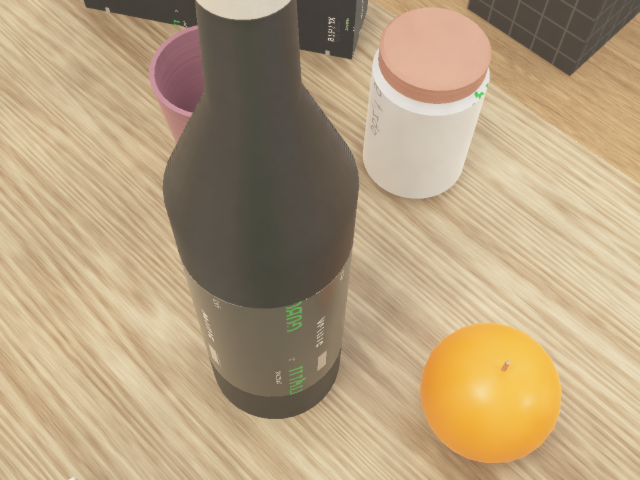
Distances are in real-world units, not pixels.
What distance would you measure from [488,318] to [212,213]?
25.5 centimetres

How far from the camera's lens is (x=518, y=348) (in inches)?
15.56

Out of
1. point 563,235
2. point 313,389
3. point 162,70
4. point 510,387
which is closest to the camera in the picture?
point 510,387

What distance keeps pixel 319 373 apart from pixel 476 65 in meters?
0.190

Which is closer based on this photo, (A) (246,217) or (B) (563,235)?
(A) (246,217)

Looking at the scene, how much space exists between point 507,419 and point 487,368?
0.026 metres

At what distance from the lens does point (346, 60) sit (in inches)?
22.80

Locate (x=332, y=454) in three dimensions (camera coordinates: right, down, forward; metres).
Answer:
(0.007, 0.120, 0.433)

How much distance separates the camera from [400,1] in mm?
1693

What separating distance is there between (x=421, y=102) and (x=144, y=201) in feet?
0.648

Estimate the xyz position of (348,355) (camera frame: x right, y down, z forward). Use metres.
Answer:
(0.017, 0.069, 0.462)

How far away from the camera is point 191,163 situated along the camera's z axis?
0.269 meters

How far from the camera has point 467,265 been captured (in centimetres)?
49.4

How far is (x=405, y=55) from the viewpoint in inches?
17.03

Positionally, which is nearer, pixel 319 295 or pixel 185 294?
pixel 319 295

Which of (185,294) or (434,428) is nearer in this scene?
(434,428)

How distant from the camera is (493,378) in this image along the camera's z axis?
0.385 m

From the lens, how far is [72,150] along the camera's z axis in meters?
0.534

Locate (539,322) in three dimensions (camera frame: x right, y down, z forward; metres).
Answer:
(0.135, 0.051, 0.475)

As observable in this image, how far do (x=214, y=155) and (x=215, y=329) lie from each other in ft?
0.381

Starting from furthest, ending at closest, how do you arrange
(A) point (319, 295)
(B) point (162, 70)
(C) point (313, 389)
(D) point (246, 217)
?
(B) point (162, 70) → (C) point (313, 389) → (A) point (319, 295) → (D) point (246, 217)

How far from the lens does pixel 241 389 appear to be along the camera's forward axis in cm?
40.8

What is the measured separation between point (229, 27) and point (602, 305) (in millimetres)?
351
